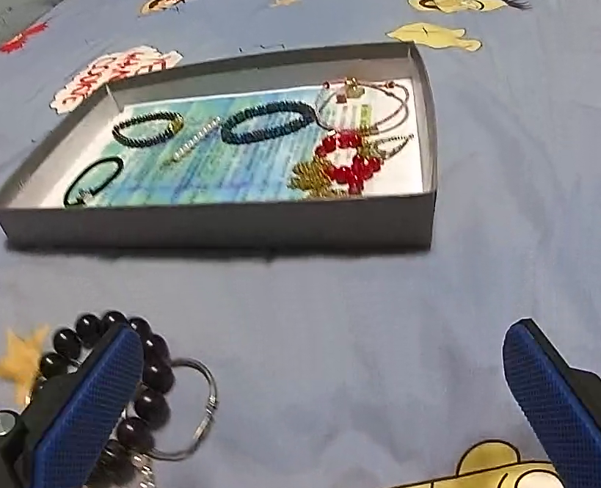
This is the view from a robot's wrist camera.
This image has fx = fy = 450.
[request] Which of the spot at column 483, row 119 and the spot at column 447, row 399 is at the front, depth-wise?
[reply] the spot at column 447, row 399
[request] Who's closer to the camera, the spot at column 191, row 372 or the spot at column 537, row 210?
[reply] the spot at column 191, row 372
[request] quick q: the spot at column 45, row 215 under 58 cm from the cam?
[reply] yes
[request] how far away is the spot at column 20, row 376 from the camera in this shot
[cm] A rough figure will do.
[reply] 21 cm
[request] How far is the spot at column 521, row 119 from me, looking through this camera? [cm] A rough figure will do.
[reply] 29 cm
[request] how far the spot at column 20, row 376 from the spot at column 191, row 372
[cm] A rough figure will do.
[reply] 11 cm
